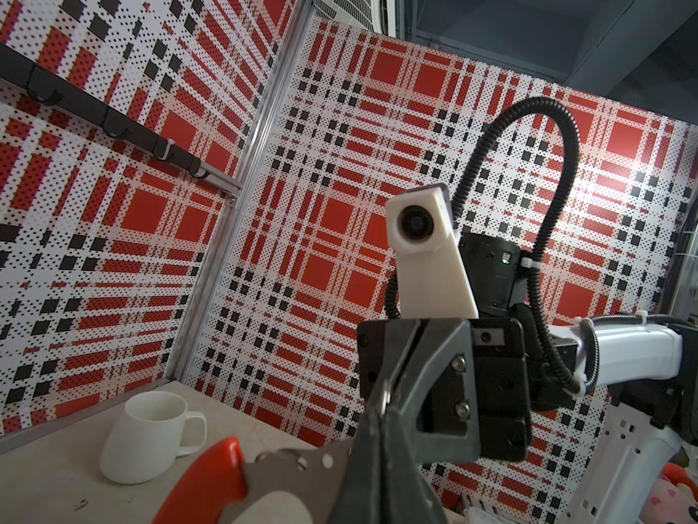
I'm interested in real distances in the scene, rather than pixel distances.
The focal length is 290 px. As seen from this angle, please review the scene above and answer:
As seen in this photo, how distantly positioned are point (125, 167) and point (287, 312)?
41.0cm

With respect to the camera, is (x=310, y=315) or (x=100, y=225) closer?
(x=100, y=225)

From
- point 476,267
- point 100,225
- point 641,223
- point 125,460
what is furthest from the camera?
point 641,223

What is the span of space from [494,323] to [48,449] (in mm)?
632

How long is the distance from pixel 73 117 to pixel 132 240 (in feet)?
0.688

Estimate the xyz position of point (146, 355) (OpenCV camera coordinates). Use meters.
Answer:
(-0.441, 0.192, 0.703)

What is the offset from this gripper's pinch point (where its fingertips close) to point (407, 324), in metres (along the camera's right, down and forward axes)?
(0.024, -0.017, 0.071)

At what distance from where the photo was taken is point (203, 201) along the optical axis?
0.698m

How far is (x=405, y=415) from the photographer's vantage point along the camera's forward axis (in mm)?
105

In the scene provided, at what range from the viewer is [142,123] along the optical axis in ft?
1.689

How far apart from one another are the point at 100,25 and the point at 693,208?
3.620ft

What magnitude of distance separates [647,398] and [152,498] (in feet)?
2.150

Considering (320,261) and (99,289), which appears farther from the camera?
(320,261)

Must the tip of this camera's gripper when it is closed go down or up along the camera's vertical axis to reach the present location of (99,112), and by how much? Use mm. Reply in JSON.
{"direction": "up", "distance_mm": 234}

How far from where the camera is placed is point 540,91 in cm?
65.5

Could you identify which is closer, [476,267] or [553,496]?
[476,267]

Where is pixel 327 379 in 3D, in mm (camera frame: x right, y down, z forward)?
(-47, 266, 725)

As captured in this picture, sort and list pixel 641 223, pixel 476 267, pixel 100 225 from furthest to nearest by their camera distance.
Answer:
pixel 641 223 > pixel 100 225 > pixel 476 267

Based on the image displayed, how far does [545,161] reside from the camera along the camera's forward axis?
0.645 meters

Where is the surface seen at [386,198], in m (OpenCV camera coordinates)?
(0.096, -0.146, 0.717)

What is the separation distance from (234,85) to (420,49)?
0.450 meters

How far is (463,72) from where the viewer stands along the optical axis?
69.4cm

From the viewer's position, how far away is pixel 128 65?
1.526 ft

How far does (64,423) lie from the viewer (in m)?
0.542

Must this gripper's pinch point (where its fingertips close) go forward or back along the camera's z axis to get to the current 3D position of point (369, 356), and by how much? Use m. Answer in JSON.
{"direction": "forward", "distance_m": 0.091}

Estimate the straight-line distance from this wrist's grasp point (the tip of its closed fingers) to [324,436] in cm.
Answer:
71.4

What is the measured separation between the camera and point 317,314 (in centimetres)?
73.9
